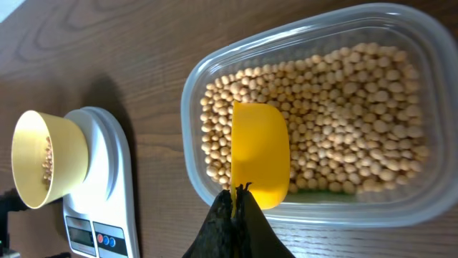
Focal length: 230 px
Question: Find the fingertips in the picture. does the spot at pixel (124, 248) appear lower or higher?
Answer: lower

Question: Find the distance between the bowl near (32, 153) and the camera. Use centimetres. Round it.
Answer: 32 centimetres

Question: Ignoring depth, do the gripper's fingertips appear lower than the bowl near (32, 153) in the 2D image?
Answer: yes

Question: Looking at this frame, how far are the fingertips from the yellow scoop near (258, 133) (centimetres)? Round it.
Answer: 4 centimetres

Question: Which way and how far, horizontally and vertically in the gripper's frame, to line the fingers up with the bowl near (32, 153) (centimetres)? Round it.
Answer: 27 centimetres to the left; 9 centimetres down

